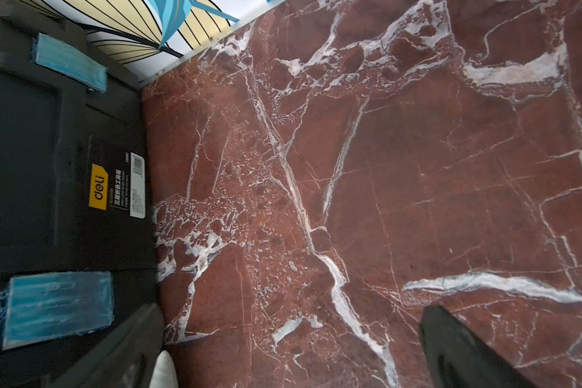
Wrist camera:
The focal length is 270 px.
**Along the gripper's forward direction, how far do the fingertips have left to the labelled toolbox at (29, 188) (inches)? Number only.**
5.6

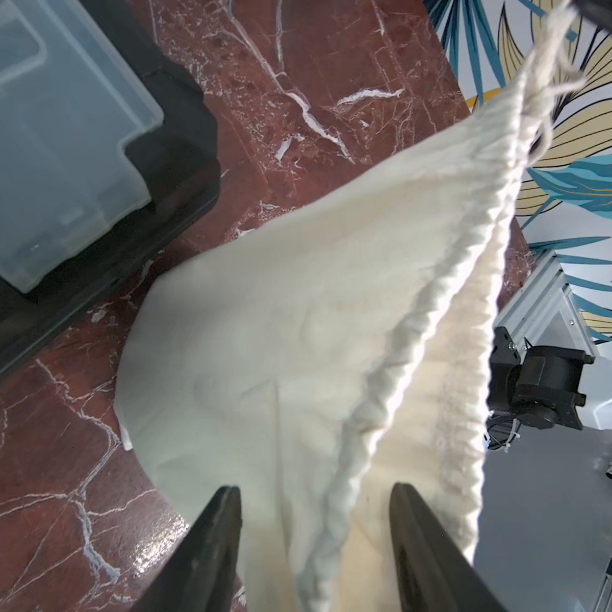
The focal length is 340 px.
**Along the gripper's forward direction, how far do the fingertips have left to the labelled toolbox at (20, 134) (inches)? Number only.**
3.8

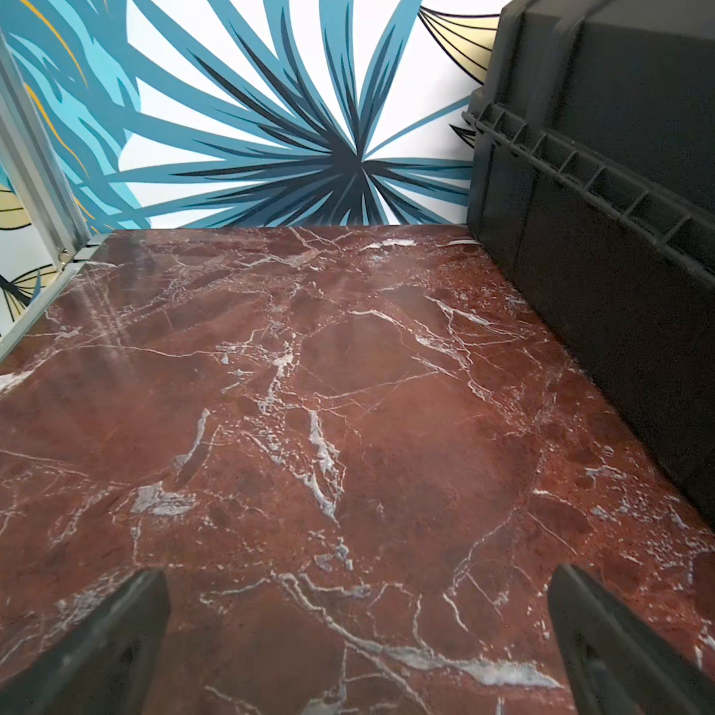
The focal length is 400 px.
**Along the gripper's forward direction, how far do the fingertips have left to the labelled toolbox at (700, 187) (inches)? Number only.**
4.7

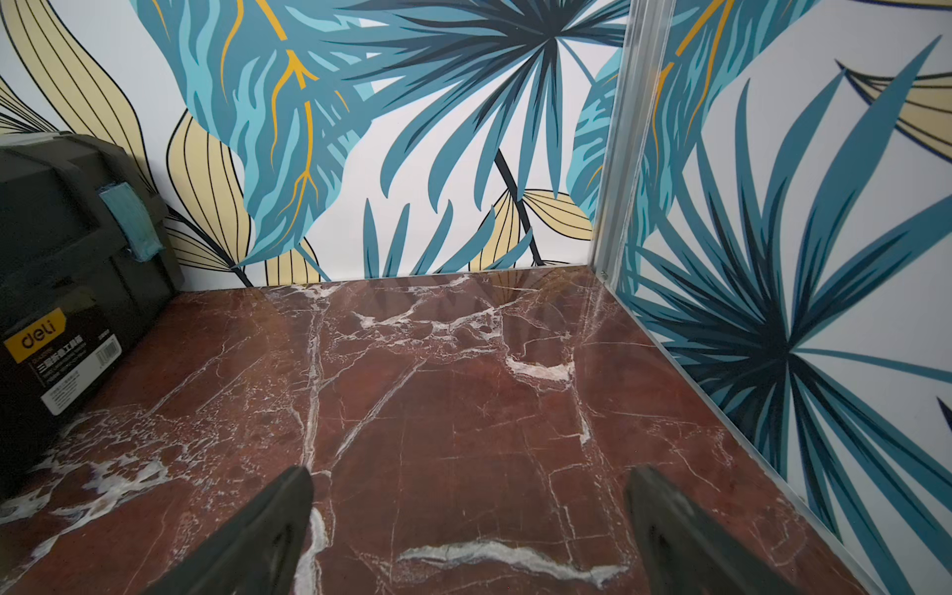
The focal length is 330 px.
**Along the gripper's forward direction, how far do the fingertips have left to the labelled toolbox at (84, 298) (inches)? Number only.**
7.8

